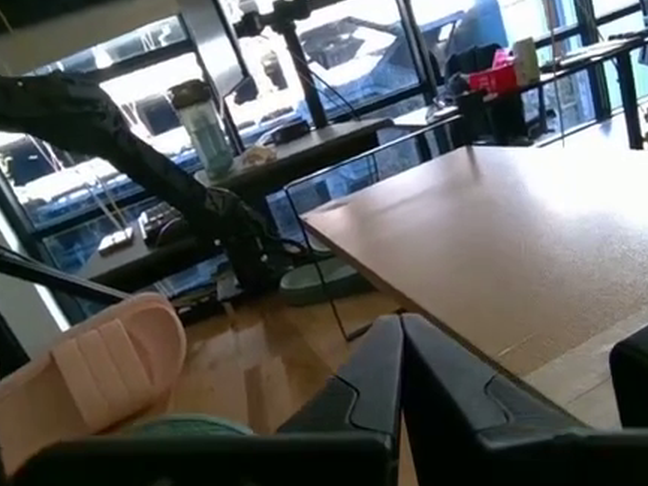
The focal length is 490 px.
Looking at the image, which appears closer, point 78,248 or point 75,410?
point 75,410

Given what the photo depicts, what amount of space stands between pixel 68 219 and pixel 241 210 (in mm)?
2719

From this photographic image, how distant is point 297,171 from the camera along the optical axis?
1.129 m

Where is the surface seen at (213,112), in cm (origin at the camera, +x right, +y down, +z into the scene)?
(-26.8, -31.8, 121.9)

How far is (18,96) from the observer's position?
451 mm

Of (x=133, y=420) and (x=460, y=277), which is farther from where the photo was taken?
(x=133, y=420)

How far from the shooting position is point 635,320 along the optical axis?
0.160 m

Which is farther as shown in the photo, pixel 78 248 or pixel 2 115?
pixel 78 248

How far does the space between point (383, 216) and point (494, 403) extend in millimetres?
338

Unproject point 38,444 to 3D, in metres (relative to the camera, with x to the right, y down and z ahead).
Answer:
(-0.293, 0.208, 0.513)

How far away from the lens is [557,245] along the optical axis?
23.7 centimetres

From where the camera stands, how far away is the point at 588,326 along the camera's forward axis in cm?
16.9

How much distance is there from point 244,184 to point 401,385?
107.7cm

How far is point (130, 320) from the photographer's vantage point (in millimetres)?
556

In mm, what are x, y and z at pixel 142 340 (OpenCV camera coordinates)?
(-201, 109, 556)

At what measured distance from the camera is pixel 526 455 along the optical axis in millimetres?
44

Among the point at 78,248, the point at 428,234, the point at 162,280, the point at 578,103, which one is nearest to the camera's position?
the point at 428,234

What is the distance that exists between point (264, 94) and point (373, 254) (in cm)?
249.9

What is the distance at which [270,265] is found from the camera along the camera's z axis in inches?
30.29

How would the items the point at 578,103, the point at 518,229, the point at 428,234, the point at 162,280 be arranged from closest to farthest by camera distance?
the point at 518,229 < the point at 428,234 < the point at 162,280 < the point at 578,103

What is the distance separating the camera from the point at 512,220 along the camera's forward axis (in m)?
0.289

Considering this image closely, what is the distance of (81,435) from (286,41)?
118.7 centimetres

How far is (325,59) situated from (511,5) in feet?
4.631
